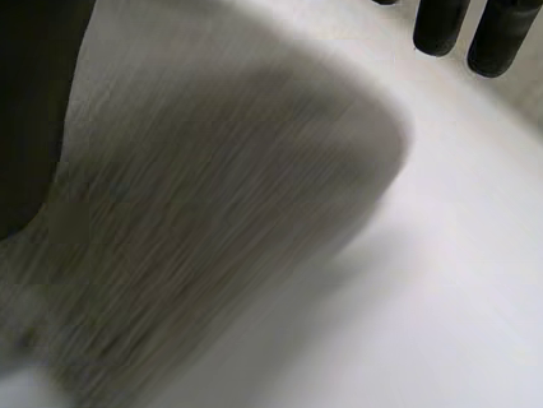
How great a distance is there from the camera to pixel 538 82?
1.978ft

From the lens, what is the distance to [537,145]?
1.927ft

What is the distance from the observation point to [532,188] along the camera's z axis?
47.0 cm

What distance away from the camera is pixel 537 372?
0.842ft

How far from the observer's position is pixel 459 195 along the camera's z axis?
37.7 centimetres

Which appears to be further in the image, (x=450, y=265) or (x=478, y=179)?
(x=478, y=179)

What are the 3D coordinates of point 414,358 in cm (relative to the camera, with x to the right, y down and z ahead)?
(6.3, 6.8, 22.3)

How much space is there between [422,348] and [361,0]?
605 mm

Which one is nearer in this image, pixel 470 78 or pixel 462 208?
pixel 462 208

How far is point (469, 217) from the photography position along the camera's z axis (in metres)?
0.354

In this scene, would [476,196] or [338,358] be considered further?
[476,196]

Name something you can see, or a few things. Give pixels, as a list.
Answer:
- towel (203,195)

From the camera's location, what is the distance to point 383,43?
0.608 metres

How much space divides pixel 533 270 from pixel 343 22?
38.3 centimetres

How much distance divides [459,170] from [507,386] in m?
0.219

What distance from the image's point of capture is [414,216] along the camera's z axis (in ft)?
1.044

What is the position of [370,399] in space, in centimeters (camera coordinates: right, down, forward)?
(3.8, 7.5, 19.5)

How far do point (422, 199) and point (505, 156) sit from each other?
21.4cm
